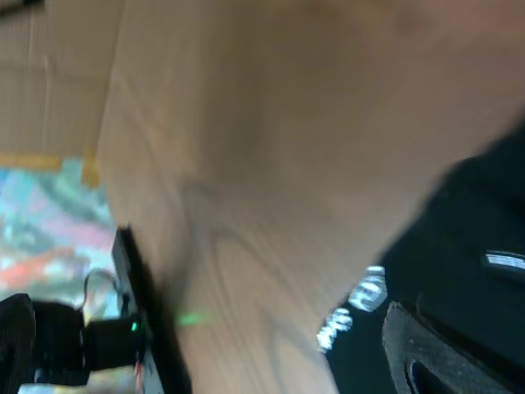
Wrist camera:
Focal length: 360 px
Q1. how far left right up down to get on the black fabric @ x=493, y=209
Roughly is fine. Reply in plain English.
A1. 9 centimetres to the right and 2 centimetres up to line up with the black fabric @ x=493, y=209.

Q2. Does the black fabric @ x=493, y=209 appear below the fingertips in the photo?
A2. No.

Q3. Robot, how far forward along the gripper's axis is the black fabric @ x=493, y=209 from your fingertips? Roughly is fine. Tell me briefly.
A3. Around 3 centimetres forward.

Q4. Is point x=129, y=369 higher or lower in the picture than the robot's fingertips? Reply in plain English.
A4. In the picture, point x=129, y=369 appears lower than the robot's fingertips.

